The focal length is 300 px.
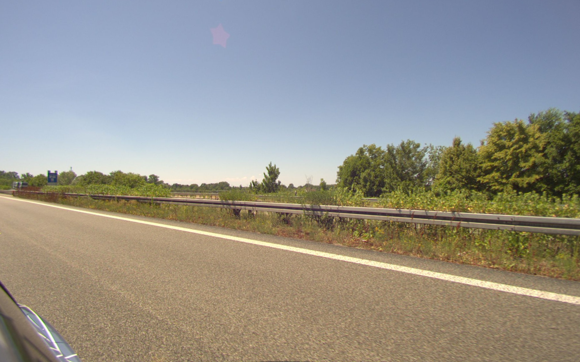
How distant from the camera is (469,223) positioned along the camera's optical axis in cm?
642

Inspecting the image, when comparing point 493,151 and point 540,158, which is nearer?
point 540,158

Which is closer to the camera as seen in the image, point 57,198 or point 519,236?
point 519,236

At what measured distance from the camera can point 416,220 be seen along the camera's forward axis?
23.3 ft

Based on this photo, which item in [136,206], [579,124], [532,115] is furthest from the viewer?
[532,115]

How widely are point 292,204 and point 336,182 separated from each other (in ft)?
107

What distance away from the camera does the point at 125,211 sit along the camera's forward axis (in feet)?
51.7

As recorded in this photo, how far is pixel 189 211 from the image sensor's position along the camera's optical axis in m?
13.1

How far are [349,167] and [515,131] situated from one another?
16.1 meters

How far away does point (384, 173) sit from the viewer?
120 ft

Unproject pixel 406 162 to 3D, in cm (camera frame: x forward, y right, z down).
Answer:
(3333, 1342, -188)

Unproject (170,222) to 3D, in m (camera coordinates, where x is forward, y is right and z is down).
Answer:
(11.46, -4.37, 1.58)

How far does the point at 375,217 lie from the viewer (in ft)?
25.6

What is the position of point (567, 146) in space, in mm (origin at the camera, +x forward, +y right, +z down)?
(22003, 20607, -2367)

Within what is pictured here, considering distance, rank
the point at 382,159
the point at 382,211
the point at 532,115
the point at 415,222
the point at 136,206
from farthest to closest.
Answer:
the point at 382,159, the point at 532,115, the point at 136,206, the point at 382,211, the point at 415,222

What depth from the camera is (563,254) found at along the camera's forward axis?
5.11 meters

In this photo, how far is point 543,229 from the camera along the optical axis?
5630 millimetres

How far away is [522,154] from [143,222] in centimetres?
2802

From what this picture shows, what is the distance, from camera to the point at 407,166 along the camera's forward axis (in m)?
32.3

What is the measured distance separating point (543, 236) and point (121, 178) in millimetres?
84560

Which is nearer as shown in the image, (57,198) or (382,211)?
(382,211)

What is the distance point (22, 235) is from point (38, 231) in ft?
2.30

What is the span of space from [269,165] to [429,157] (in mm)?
21926
